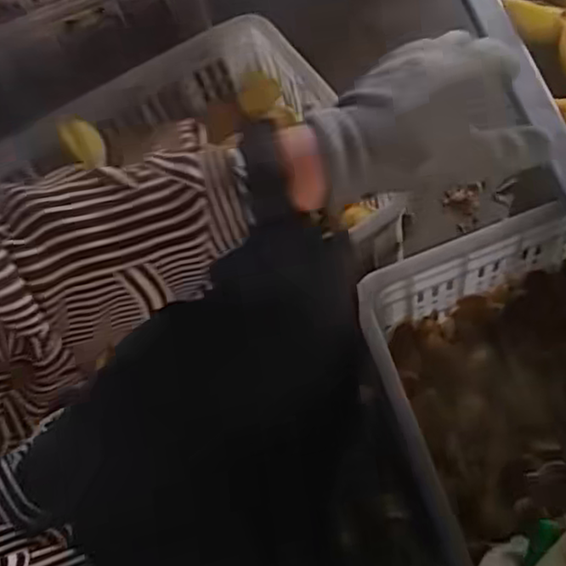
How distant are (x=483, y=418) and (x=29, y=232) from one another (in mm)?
491

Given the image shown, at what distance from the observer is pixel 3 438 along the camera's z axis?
401mm

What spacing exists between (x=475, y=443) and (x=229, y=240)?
404 millimetres

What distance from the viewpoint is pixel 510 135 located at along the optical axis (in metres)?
0.40

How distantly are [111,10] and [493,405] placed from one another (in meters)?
0.73

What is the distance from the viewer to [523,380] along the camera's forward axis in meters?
0.69

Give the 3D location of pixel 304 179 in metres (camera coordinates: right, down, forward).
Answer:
(0.013, -0.059, 0.372)

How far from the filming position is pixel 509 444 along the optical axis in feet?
2.15

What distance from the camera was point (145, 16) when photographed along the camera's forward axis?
0.96 m

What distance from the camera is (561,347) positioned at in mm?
706

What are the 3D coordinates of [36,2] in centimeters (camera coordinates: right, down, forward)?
(-31.7, -37.0, 88.5)

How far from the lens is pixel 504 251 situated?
678 mm

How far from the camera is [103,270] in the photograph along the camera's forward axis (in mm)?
365

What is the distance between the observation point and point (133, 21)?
96.5cm

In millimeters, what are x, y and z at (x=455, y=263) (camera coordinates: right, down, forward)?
(175, -23, 667)
